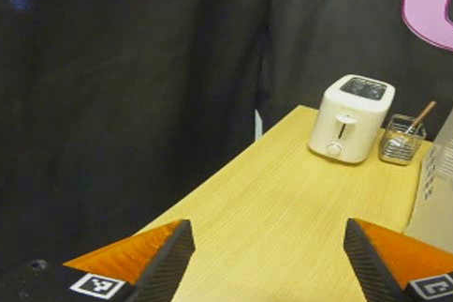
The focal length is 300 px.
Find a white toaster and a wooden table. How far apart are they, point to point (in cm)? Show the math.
White toaster: at (350, 115), depth ≈ 53.7 cm
Wooden table: at (272, 211), depth ≈ 45.6 cm
Difference across the image ≈ 22.5 cm
Depth difference = 53.7 − 45.6 = 8.1 cm
Distance = √(difference across the image² + depth difference²) = √(22.5² + 8.1²) = 23.9 cm
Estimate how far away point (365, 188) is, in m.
0.539
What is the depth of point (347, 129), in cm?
54.8
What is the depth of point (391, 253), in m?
0.100
